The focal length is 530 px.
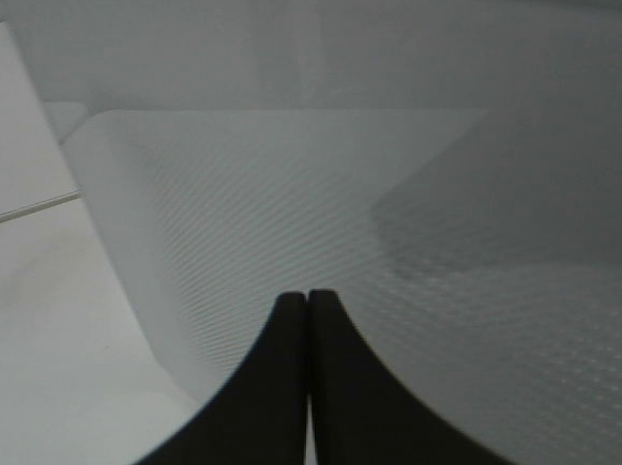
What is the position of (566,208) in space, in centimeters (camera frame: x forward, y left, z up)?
(9.7, -4.7, 0.4)

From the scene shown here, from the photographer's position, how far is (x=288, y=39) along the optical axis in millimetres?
118

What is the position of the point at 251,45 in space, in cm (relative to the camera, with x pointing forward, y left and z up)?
(12.6, 1.4, 4.5)

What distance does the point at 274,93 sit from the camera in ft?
0.426

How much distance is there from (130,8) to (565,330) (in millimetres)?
138

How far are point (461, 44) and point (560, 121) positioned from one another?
0.071 feet

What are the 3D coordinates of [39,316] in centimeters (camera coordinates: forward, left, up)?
(39.4, 20.0, -6.2)

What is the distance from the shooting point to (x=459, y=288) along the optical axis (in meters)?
0.125

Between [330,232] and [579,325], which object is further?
[330,232]

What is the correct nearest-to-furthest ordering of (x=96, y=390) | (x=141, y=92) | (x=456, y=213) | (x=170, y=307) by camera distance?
1. (x=456, y=213)
2. (x=141, y=92)
3. (x=170, y=307)
4. (x=96, y=390)

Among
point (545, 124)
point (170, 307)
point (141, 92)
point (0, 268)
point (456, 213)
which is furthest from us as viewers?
point (0, 268)

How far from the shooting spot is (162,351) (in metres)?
0.320

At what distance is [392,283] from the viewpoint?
0.460 ft

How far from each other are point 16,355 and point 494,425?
1.105 feet

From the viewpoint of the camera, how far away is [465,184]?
0.356 ft

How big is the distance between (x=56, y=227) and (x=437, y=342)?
42.9 centimetres

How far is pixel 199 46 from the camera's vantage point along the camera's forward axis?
138 millimetres

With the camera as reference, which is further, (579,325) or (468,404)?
(468,404)

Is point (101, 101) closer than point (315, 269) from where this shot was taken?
No

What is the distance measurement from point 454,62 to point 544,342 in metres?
0.064

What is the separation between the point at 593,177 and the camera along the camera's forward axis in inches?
3.59

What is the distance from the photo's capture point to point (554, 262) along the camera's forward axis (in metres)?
0.104

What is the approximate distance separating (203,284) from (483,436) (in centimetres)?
12.2
